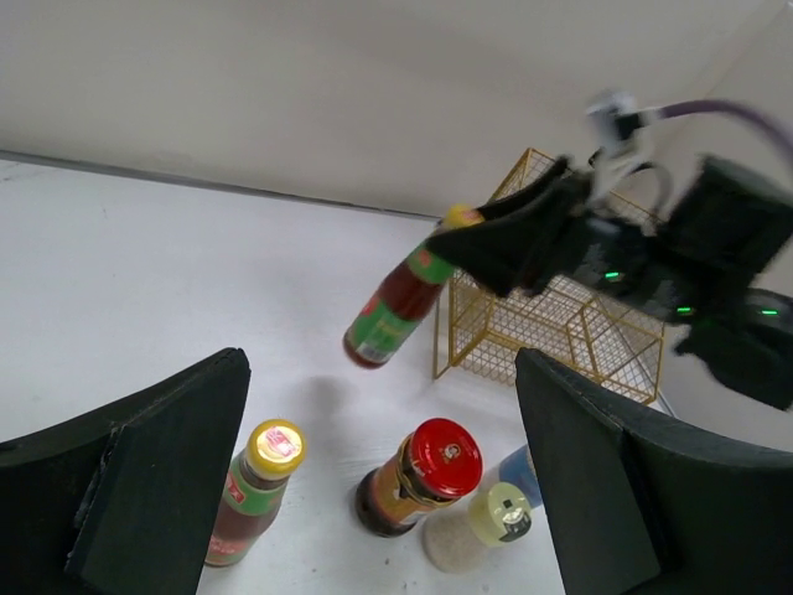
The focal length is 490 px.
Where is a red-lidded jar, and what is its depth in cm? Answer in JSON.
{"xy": [434, 470], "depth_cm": 37.3}
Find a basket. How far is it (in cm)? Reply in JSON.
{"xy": [585, 329], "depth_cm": 81.1}
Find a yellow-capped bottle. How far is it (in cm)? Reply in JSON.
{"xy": [260, 471], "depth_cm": 27.5}
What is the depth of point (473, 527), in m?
0.43
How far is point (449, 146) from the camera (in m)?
0.76
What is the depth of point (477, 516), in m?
0.42
